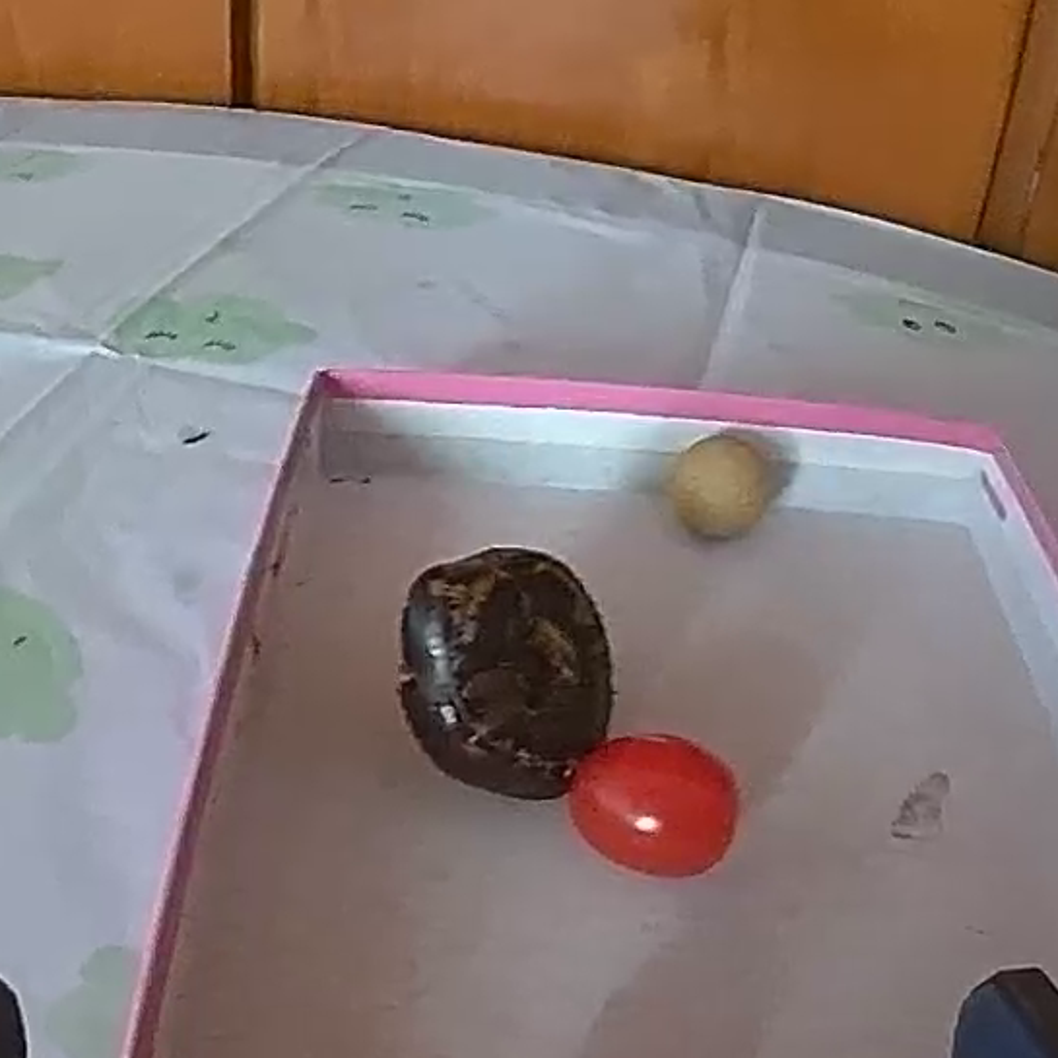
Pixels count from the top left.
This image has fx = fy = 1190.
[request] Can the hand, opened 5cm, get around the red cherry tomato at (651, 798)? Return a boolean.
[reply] true
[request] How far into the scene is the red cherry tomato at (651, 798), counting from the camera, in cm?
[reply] 21.0
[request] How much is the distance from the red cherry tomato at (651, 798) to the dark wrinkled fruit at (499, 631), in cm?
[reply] 4.1
